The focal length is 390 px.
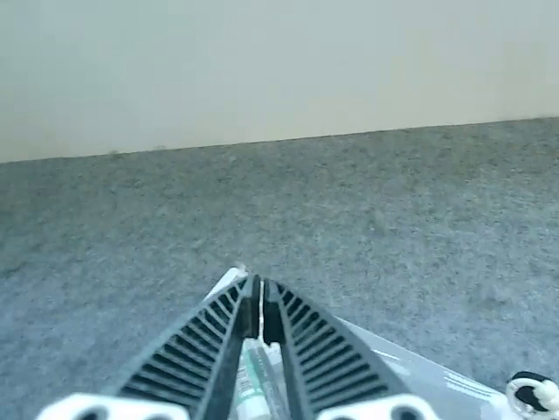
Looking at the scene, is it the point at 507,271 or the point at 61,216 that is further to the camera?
the point at 61,216

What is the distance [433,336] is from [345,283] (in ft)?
0.251

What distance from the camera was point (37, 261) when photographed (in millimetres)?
391

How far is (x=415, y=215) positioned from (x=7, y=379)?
36.3 centimetres

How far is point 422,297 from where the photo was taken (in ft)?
1.001

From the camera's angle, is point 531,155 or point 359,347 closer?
point 359,347

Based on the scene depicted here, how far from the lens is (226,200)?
1.395 ft

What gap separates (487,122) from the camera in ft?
1.531

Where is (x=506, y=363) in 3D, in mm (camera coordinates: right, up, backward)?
(144, -102, -262)

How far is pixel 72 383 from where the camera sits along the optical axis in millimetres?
289

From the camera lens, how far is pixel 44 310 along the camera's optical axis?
1.131 ft

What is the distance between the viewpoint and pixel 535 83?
0.440 metres

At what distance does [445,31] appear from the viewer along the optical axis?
0.405 metres

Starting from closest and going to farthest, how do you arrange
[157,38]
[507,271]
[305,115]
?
[507,271] → [157,38] → [305,115]

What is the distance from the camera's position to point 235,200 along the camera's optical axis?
0.423m

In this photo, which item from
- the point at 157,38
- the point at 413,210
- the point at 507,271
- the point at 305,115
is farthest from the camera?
the point at 305,115

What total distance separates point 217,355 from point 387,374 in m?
0.039

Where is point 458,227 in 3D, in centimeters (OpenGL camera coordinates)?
(15.1, -1.5, -35.3)

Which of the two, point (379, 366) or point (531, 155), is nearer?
point (379, 366)

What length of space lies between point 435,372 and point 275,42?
1.123 feet

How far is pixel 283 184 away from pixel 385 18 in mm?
197

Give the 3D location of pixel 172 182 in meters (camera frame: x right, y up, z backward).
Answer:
(-0.137, 0.032, -0.461)

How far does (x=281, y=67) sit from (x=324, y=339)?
389 millimetres
